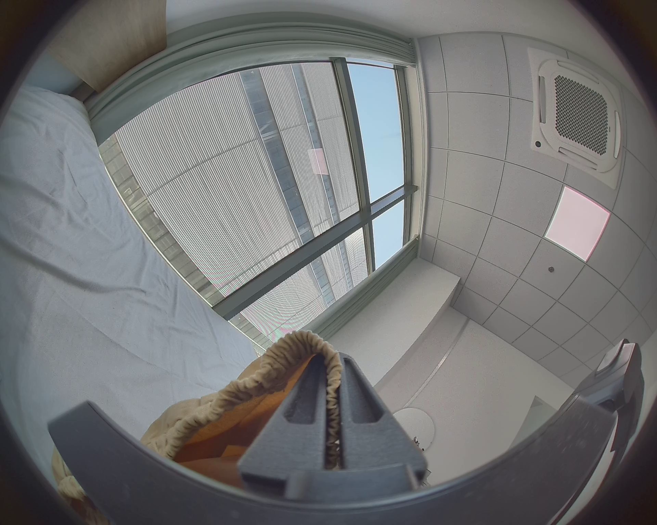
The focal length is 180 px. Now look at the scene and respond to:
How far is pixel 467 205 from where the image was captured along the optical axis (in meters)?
1.613

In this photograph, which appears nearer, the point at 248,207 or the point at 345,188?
the point at 248,207

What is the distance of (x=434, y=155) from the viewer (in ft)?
5.292

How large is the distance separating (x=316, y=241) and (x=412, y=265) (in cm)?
179.0

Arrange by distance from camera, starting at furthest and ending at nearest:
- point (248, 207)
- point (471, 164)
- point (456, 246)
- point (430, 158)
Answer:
point (456, 246) > point (430, 158) > point (471, 164) > point (248, 207)

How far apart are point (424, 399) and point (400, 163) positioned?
3089 mm

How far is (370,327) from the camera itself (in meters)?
2.077

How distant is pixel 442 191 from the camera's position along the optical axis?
1.795 metres

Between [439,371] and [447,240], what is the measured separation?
6.096 ft

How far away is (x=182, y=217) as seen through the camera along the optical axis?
85.5cm

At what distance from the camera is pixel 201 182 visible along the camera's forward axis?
2.780 feet

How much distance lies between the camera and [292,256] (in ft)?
4.920

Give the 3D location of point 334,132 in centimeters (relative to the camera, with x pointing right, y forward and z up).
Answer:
(5.2, 124.0, 106.3)

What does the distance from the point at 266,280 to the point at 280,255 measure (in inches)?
9.41

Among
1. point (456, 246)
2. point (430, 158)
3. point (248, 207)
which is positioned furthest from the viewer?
point (456, 246)

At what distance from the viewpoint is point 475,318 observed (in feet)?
7.418

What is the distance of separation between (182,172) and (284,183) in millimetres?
674

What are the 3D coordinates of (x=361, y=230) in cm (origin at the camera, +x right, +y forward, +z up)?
(36.8, 189.6, 35.0)

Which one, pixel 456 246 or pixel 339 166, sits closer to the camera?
pixel 339 166

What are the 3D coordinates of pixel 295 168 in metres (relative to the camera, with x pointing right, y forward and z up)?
(-0.237, 1.196, 0.696)

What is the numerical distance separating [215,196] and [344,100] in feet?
4.040

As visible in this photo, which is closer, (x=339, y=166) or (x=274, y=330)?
(x=339, y=166)

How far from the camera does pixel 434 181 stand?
180.6 cm
